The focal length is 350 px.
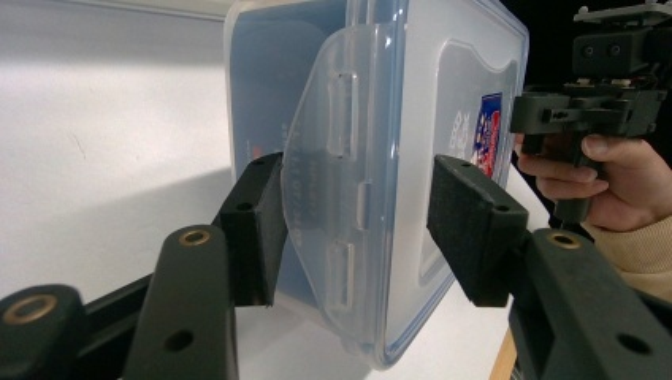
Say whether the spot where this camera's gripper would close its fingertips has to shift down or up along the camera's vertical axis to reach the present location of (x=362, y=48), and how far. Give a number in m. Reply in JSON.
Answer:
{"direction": "up", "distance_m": 0.034}

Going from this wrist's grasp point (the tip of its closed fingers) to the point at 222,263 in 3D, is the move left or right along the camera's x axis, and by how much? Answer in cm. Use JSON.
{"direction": "left", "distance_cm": 2.7}

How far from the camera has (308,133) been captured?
0.108 meters

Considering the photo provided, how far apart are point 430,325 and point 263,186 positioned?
0.168 m

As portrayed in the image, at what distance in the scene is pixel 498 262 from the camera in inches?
3.25

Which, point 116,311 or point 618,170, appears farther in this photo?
point 618,170

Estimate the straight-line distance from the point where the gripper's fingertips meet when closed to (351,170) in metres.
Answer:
0.007

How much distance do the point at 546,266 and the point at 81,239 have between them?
14.7cm

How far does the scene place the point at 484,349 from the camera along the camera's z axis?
0.235m

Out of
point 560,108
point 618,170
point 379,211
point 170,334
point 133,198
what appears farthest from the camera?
point 618,170

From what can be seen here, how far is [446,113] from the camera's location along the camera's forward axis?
6.23 inches

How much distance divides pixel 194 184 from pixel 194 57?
0.089 m

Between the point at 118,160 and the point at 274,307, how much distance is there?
95 millimetres

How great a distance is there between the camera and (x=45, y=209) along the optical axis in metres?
0.123

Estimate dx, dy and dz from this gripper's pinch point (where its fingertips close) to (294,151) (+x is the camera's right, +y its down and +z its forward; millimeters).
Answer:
(-19, -8, 6)

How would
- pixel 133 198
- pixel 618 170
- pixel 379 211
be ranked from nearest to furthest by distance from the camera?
pixel 379 211, pixel 133 198, pixel 618 170

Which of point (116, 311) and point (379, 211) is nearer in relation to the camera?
point (116, 311)

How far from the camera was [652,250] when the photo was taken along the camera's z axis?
287 mm

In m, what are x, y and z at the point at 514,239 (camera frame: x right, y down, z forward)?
(0.042, 0.012, 0.080)

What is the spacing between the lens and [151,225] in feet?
0.472

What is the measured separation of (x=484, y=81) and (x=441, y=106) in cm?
6.4

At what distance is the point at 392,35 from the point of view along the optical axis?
0.298 feet

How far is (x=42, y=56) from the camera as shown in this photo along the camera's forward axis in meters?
0.151

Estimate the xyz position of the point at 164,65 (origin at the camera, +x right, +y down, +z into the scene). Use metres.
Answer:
(-0.096, -0.070, 0.191)

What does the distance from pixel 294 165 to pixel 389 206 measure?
3.5 cm

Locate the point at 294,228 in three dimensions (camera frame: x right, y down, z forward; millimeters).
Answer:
(-15, 14, 121)

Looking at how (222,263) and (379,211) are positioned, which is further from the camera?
(379,211)
